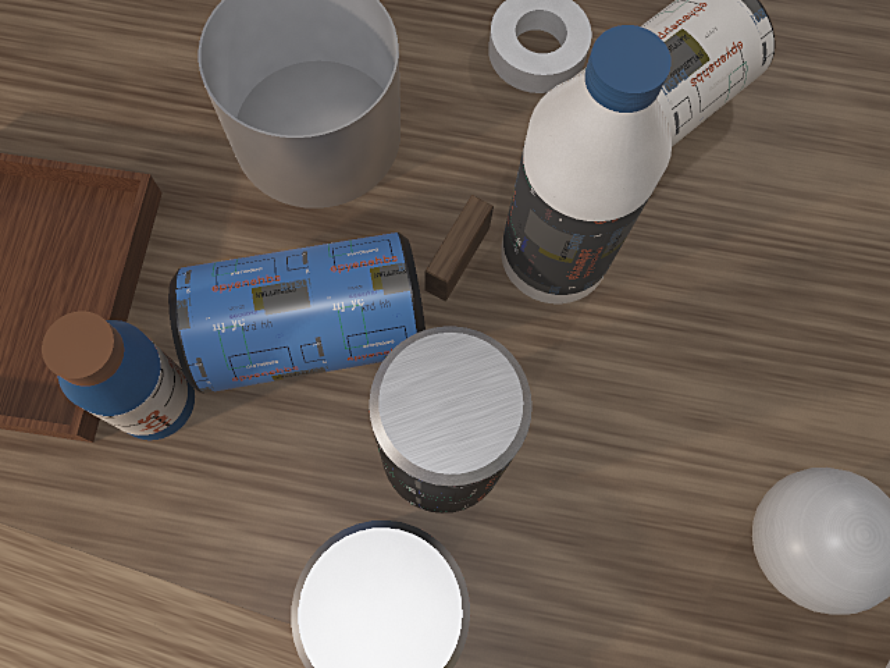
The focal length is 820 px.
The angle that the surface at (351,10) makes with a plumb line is 0°.
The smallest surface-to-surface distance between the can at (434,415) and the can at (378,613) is 11 millimetres.
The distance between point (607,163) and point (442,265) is 132 millimetres.
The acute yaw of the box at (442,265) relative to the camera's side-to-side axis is 61°.
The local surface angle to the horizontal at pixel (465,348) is 0°.
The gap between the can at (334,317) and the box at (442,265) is 7 millimetres.
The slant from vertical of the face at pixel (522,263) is 0°.
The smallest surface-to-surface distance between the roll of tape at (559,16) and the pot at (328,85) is 68 millimetres.
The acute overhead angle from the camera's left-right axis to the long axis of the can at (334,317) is 11°.
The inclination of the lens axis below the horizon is 72°.
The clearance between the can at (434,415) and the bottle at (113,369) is 105 millimetres.
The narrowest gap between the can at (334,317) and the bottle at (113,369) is 6 millimetres.
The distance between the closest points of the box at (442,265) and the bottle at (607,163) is 9 millimetres.
